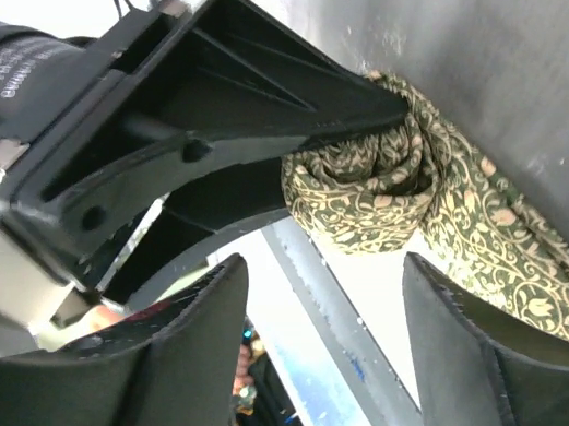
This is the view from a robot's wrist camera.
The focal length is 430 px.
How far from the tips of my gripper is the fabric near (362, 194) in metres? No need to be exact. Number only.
0.03
